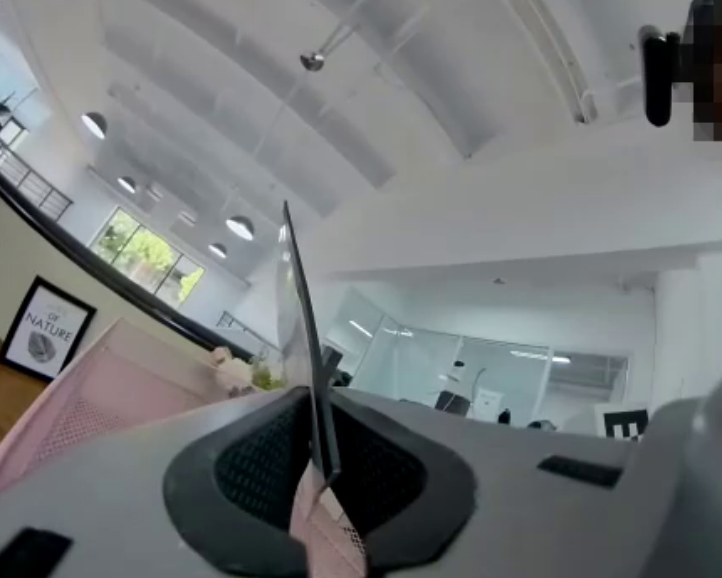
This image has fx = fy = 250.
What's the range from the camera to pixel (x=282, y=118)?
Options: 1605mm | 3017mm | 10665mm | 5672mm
3017mm
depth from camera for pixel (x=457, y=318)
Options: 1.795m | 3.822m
3.822m
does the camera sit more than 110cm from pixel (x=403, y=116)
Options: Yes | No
Yes
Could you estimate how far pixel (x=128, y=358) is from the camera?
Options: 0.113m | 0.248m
0.248m
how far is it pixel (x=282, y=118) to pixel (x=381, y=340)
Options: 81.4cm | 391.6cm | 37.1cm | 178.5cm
391.6cm
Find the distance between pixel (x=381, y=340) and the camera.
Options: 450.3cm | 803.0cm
450.3cm
